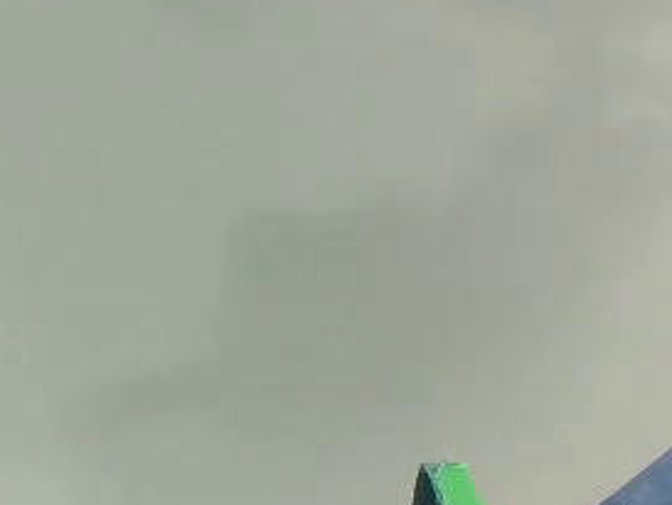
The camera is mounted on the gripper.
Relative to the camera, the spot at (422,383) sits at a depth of 35.5 cm.
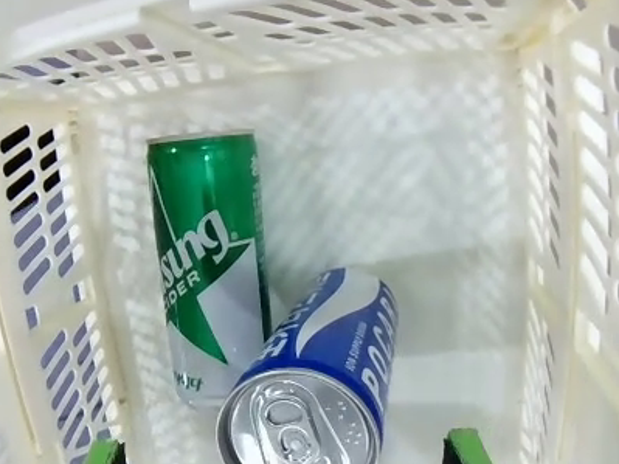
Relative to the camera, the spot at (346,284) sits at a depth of 24.7 cm.
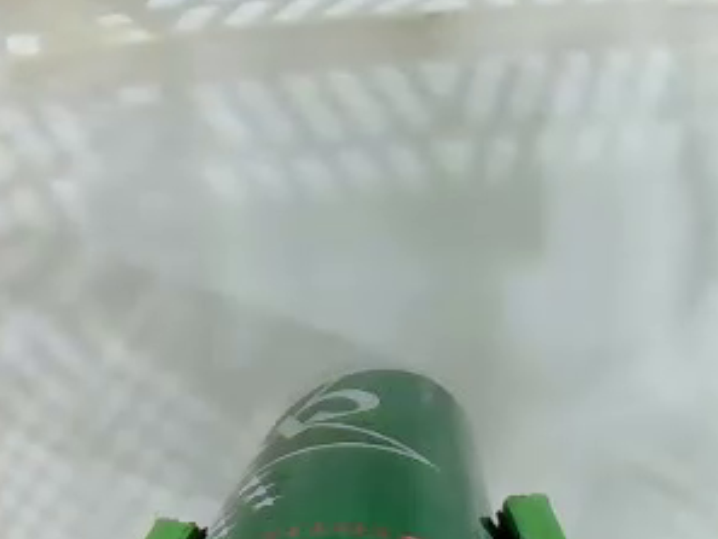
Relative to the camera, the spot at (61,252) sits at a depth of 21.5 cm.
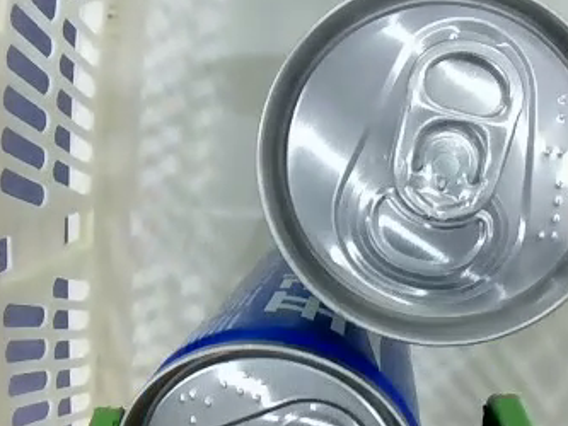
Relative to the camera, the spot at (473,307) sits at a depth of 8.5 cm.
